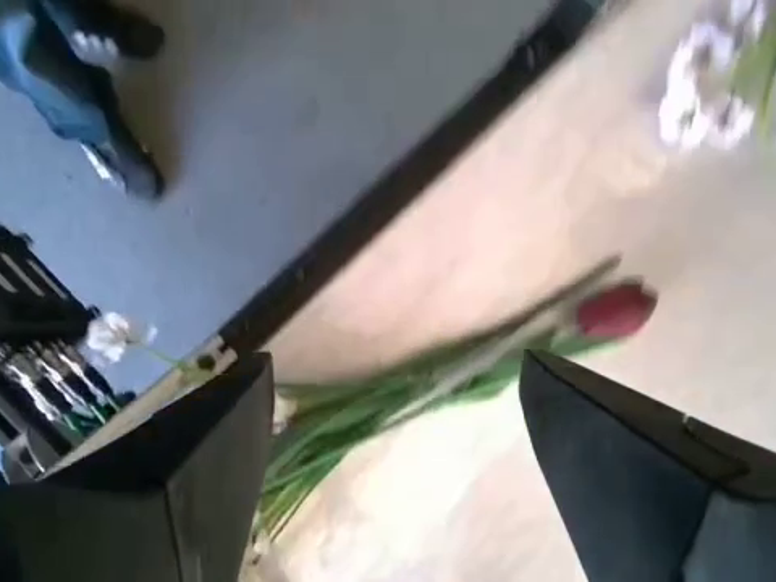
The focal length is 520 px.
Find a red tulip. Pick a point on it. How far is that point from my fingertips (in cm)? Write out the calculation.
Where the fingertips would meet: at (391, 375), depth ~ 10.9 cm
Red tulip: at (613, 312), depth ~ 31.5 cm
Ahead = object depth - fingertip depth = 31.5 - 10.9 = 20.6 cm
Right of the fingertips ~ 15.4 cm
Down from the fingertips ~ -0.3 cm
Total distance = sqrt(ahead**2 + right**2 + down**2) = sqrt(20.6**2 + 15.4**2 + (-0.3)**2) = 25.7 cm
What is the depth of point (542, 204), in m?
0.344
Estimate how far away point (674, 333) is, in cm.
34.6
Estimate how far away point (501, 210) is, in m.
0.341
